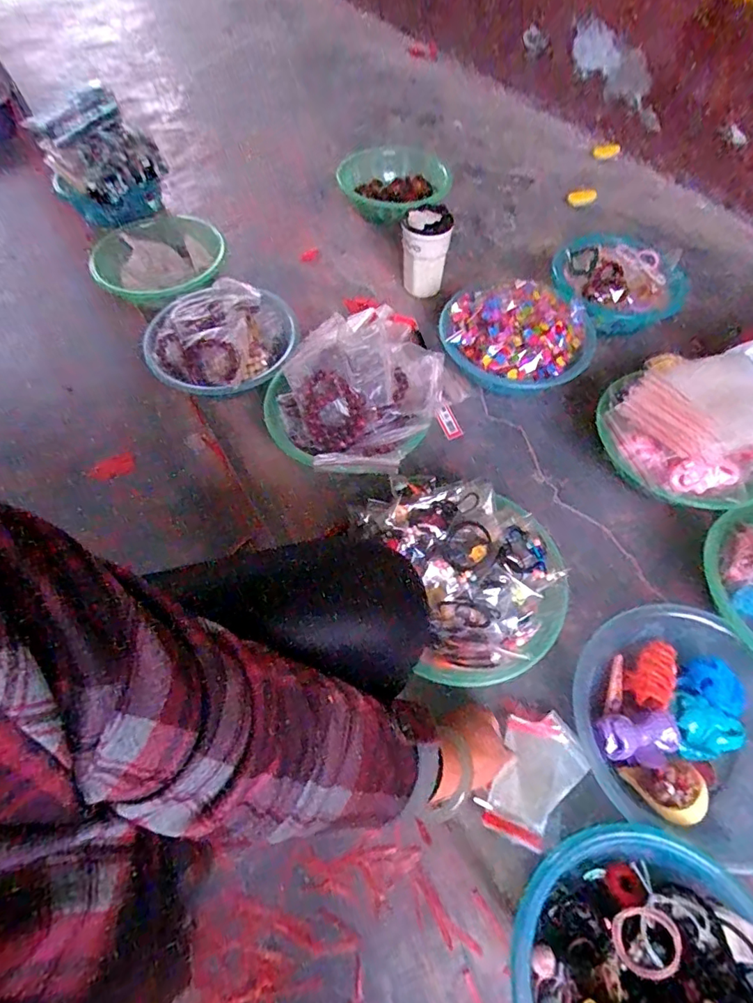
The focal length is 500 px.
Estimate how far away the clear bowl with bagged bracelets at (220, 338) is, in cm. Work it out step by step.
Edge pixels: (143, 338), (299, 338)
True size ~ 25.6 cm
Size in the image = 299 - 143 = 156 px
Distance from the camera = focal length * true size / size in the image = 500 * 25.6 / 156 = 82.1 cm
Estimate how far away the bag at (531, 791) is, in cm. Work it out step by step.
Edge pixels: (557, 714), (490, 829)
True size ~ 14.1 cm
Size in the image = sqrt((557 - 490)**2 + (829 - 714)**2) = 133 px
Distance from the camera = focal length * true size / size in the image = 500 * 14.1 / 133 = 53.0 cm
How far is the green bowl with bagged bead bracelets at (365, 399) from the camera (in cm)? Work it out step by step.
Edge pixels: (267, 388), (442, 387)
True size ~ 24.3 cm
Size in the image = sqrt((442 - 267)**2 + (388 - 387)**2) = 175 px
Distance from the camera = focal length * true size / size in the image = 500 * 24.3 / 175 = 69.4 cm
